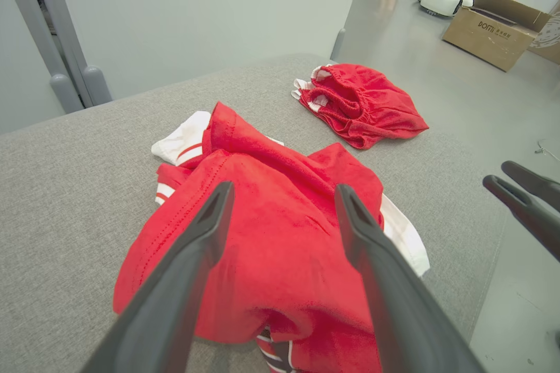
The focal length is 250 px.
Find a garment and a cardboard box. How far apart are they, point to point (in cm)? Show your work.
Garment: pixel (349, 95), depth ≈ 35.6 cm
Cardboard box: pixel (494, 29), depth ≈ 177.9 cm
Offset across the image ≈ 179.5 cm
Depth offset = 177.9 - 35.6 = 142.3 cm
Straight-line distance = sqrt(offset across the image^2 + depth offset^2) = sqrt(179.5^2 + 142.3^2) = 229.1 cm
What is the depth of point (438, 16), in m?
2.648
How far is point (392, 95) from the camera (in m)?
0.351
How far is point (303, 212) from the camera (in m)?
0.163
